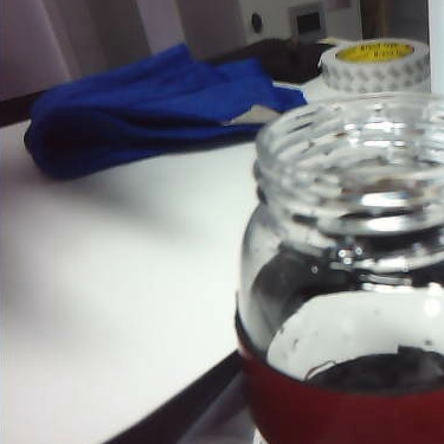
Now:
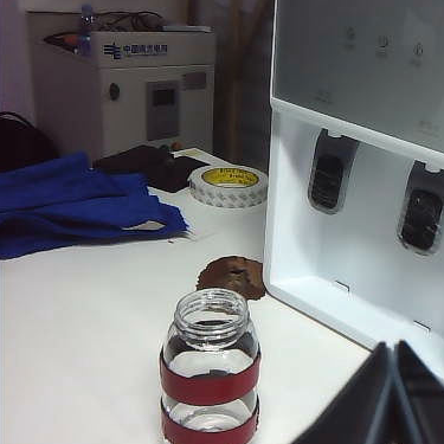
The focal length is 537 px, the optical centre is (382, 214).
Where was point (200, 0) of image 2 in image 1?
out of view
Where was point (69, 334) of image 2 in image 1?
[118, 281]
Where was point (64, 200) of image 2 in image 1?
[155, 100]
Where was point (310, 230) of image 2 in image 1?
out of view
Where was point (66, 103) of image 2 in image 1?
[216, 46]
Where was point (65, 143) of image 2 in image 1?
hidden
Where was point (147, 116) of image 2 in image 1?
hidden
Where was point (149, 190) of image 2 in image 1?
[271, 84]
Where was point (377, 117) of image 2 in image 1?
out of view
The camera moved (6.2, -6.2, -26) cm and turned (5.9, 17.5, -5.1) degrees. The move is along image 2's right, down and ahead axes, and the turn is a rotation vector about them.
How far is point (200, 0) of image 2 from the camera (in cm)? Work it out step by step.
In image 1: out of view, so can't triangulate
Estimated depth ≈ 210.8 cm
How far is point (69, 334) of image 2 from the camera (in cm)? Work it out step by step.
In image 1: (118, 281)
Lens distortion: small
Corrected for the turn = (118, 281) rotated by (-5.9, -17.5, 5.1) degrees = (-149, 323)
Parallax in x = -149 − 69 = -218 px
Pixels from centre = -149 − 382 = -531 px
Depth = (focal length × move right − pixels from centre × move ahead) / parallax = (537 × 6.2 − (-531) × (-26)) / (-218) = (3329.4 − 13806) / (-218) = -10476.6 / (-218) = 48.1 cm
